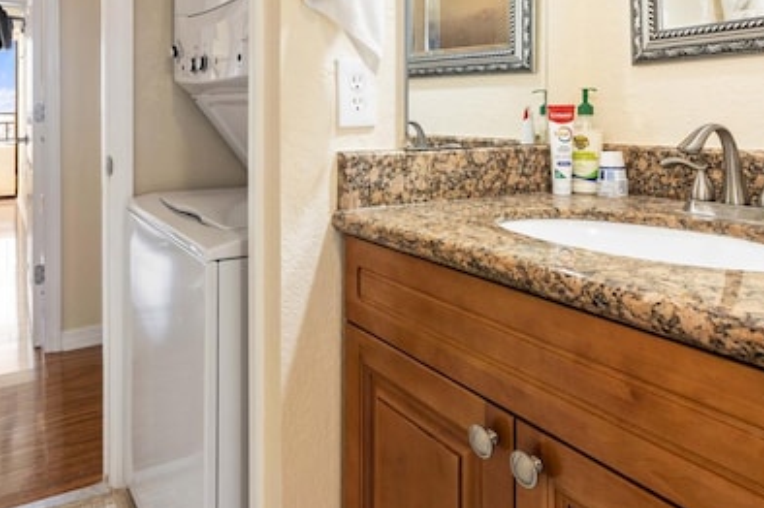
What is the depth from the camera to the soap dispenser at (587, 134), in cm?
135.0
